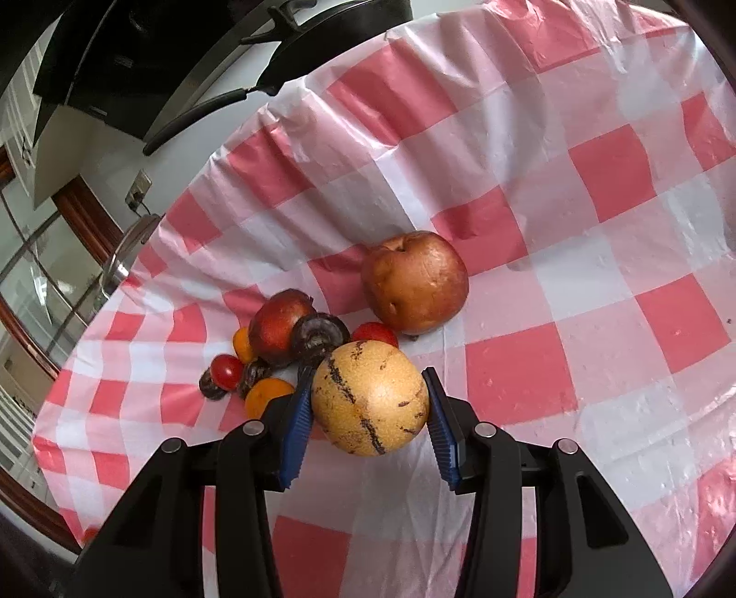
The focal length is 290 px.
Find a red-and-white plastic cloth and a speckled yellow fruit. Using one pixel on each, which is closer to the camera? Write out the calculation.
Red-and-white plastic cloth: at (563, 140), depth ≈ 11.7 cm
Speckled yellow fruit: at (369, 395), depth ≈ 9.0 cm
Depths: 9.0 < 11.7
Answer: speckled yellow fruit
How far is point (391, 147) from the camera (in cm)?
14.6
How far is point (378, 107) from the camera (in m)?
0.13
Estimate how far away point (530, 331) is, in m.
0.14
